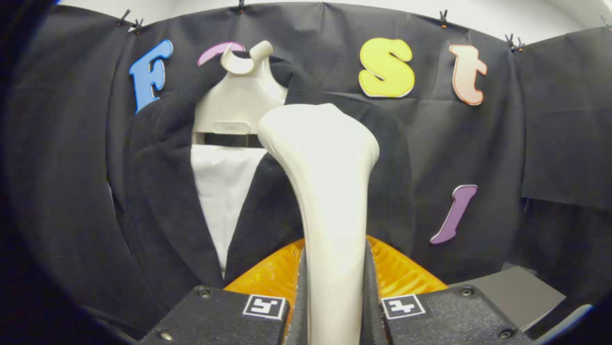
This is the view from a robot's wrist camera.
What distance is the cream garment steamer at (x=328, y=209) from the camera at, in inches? 4.8 in, roughly.
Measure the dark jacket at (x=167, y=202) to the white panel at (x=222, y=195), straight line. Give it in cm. Just about 7.4 cm.
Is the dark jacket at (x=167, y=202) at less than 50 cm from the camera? yes
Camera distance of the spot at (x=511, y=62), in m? About 0.518 m.
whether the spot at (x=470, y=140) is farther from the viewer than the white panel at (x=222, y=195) yes
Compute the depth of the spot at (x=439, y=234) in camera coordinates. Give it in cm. About 74.0 cm from the camera.
